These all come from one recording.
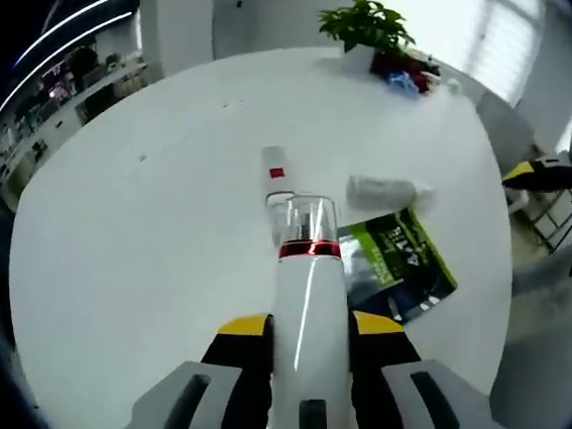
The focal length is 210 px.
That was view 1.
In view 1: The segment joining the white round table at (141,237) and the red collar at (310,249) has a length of 0.20 m.
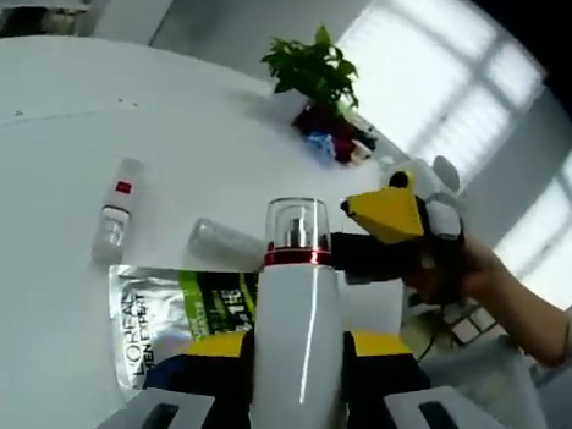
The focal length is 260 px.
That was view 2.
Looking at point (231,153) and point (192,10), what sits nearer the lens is point (231,153).
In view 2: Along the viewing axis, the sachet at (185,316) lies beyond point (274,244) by 0.06 m.
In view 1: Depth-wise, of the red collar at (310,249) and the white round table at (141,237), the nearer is the red collar.
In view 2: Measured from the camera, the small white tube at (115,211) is 0.19 m away.
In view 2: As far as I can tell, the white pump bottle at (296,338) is 0.09 m from the camera.
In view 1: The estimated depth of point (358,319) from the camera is 0.09 m.
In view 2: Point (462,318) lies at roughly 2.02 m from the camera.
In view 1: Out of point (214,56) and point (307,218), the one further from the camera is point (214,56).
